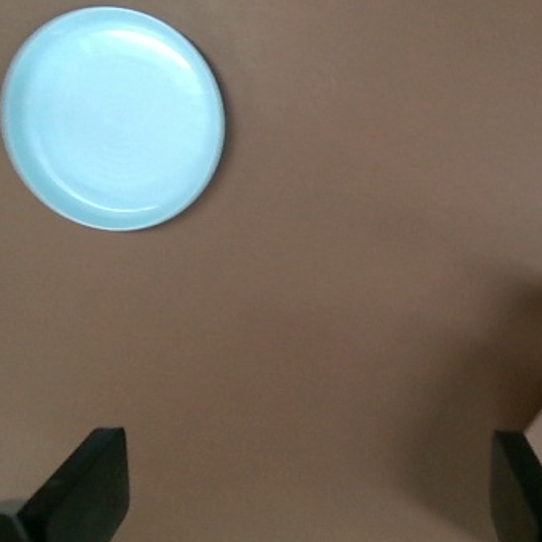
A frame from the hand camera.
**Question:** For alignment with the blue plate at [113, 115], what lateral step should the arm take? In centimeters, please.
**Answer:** Left 19.1 cm

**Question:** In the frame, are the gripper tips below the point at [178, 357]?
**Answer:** Yes

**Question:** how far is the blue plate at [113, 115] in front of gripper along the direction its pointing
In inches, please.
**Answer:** About 14.8 in

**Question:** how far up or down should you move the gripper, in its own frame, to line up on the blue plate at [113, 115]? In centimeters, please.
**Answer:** Up 12.9 cm

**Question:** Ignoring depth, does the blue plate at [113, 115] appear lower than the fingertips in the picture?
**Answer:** No

